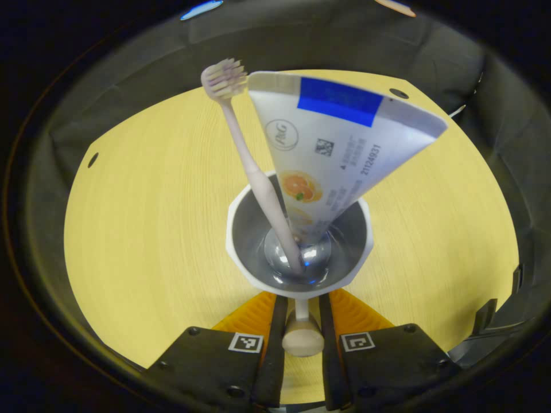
The actual distance between the table seen at (x=154, y=218) and the cup seen at (x=299, y=240) is close to 235mm.
The camera depth at the cup seen at (x=299, y=240) is 126mm.
Relative to the camera, the table seen at (x=154, y=218) sits at a depth of 239mm.
The camera is separated from the toothpaste seen at (x=331, y=148) by 49mm.
